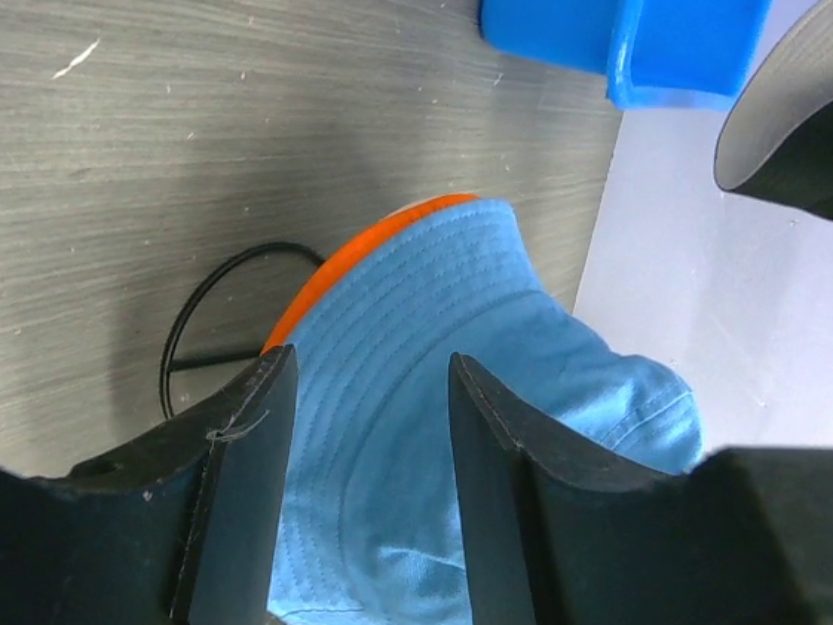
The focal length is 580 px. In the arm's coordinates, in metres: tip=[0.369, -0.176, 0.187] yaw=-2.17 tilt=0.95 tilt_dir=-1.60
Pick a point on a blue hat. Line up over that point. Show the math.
Blue hat: at (370, 557)
Where the gripper would land: (68, 218)
Offset right in the image ~ 0.028 m
Offset up in the image ~ -0.116 m
Image right, in the arm's axes = (cos(yaw), sin(yaw)) = (cos(-2.17), sin(-2.17)) = (-0.564, -0.826)
Image up, in the arm's axes = (-sin(yaw), cos(yaw)) = (0.826, -0.564)
Move = offset right * image right + offset up * image up = 0.028 * (-0.564, -0.826) + (-0.116) * (0.826, -0.564) = (-0.112, 0.042) m
Goal = tip + move = (0.369, -0.176) + (-0.112, 0.042) = (0.257, -0.134) m
Distance to move = sqrt((-0.112)**2 + 0.042**2) = 0.120 m
Lined up to begin with (within 0.02 m)? 0.120 >= 0.02, so no
